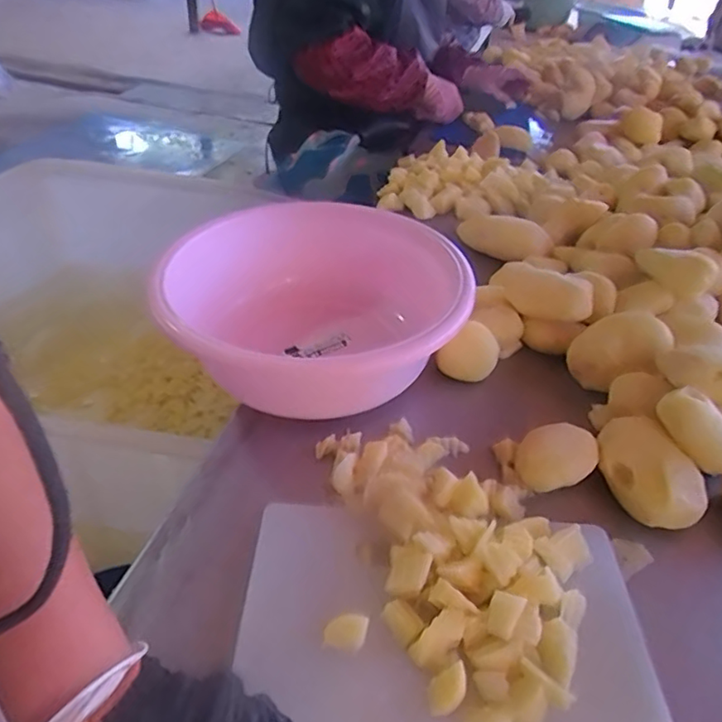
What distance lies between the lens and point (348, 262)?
618 millimetres

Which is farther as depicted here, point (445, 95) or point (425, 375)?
point (445, 95)

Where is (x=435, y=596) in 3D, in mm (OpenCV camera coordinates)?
(47, 146, 369)

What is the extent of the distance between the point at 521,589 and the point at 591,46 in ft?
5.637

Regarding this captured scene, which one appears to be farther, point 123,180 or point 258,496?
point 123,180

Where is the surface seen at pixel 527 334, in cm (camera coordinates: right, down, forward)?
(17.3, -2.8, 60.0)

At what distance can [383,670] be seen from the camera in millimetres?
355

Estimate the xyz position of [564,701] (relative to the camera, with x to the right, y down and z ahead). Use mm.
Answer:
(115, 192, 335)

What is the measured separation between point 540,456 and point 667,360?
14.7 centimetres

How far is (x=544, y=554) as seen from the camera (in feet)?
1.305

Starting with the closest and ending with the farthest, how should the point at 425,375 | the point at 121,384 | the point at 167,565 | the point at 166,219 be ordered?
the point at 167,565 → the point at 425,375 → the point at 121,384 → the point at 166,219

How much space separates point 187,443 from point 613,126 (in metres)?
0.996

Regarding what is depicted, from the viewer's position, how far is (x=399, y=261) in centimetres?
59.3

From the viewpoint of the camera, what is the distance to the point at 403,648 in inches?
14.35

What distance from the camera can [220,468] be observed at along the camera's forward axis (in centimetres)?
47.6

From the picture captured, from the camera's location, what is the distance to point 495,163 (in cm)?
91.8

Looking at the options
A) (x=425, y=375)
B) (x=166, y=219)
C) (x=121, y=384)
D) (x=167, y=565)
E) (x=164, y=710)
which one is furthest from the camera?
(x=166, y=219)

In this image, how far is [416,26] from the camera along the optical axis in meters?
1.104

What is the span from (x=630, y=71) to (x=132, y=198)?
3.868 feet

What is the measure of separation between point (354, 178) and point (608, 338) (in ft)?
2.504

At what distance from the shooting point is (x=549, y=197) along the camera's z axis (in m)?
0.841

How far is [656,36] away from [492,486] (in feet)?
7.247
